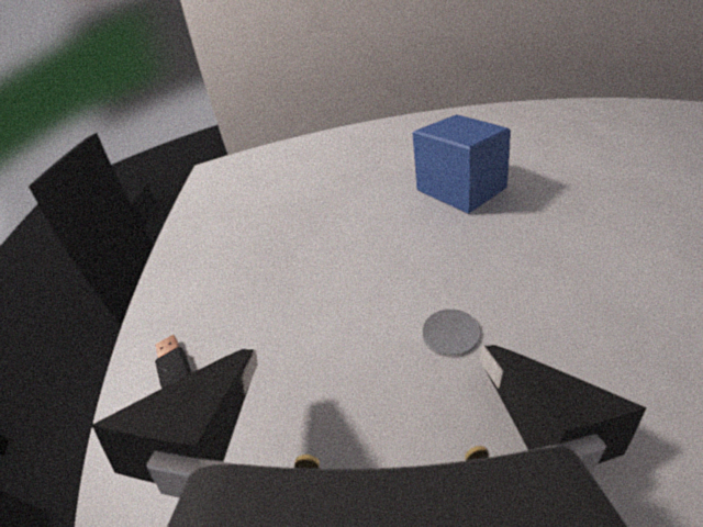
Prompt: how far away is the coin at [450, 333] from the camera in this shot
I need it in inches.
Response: 5.7 in.

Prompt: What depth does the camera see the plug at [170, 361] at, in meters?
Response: 0.149 m.

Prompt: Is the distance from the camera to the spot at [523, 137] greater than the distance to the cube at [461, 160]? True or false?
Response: True.

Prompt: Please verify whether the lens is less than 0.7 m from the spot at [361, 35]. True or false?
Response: True.

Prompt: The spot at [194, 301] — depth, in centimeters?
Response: 19.1 cm.

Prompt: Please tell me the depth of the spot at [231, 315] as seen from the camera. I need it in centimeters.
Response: 17.8 cm.

